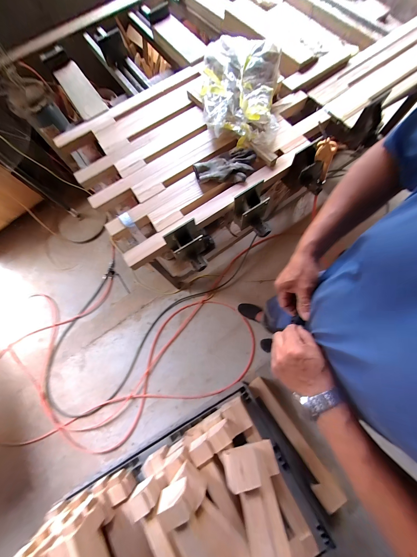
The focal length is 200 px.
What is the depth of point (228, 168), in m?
0.645
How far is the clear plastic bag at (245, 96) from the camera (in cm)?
64.6
